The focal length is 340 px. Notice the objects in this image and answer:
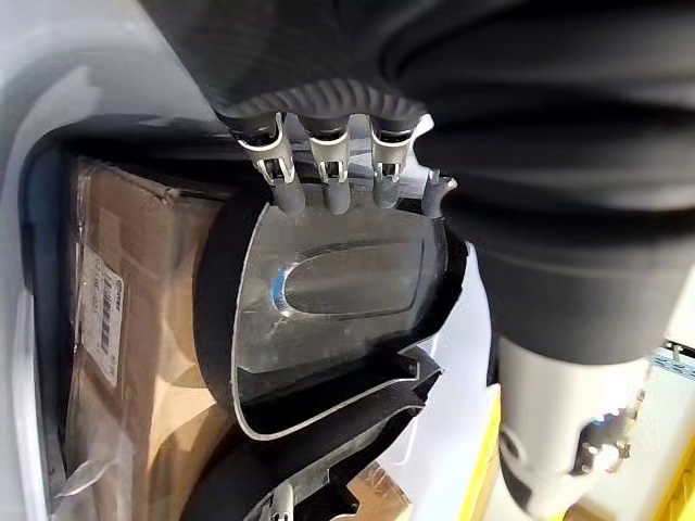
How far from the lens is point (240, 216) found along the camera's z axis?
16.4 cm

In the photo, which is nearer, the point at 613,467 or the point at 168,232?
the point at 613,467

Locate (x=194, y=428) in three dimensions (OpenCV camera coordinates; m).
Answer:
(-0.098, 0.090, 0.209)

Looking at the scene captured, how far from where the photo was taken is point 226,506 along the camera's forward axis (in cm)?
19.2

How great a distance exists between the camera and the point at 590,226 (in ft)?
0.16

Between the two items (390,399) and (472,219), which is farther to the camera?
(390,399)

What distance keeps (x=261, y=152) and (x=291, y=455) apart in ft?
0.61

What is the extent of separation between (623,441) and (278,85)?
0.329ft

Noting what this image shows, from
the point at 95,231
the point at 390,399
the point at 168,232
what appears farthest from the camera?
the point at 390,399

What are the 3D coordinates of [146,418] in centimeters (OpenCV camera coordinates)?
(-11.9, 7.9, 19.4)

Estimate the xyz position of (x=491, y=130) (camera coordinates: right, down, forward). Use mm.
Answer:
(21, -23, 53)

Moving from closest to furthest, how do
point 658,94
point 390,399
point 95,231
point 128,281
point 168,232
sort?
point 658,94 < point 168,232 < point 128,281 < point 95,231 < point 390,399

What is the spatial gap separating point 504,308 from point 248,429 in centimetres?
15.5

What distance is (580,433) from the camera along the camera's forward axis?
61 mm

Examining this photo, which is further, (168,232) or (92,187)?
(92,187)

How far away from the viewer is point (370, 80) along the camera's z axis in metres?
0.07

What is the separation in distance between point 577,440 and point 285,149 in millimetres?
127

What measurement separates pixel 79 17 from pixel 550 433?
0.22m

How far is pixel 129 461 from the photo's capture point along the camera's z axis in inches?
8.18

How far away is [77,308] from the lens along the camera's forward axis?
0.25 metres

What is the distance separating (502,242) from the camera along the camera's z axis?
0.06m

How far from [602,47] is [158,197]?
7.34 inches

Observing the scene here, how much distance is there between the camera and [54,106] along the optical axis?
0.609ft
